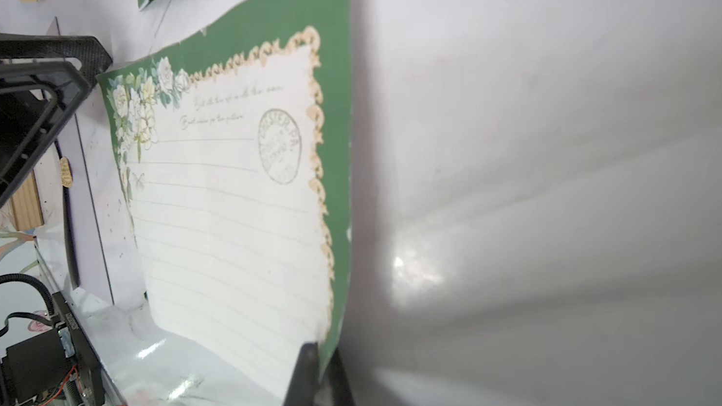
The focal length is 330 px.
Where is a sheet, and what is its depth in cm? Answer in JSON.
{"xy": [228, 112], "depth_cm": 10.7}
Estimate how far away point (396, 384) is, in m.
0.084
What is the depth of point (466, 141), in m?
0.061
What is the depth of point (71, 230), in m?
0.328
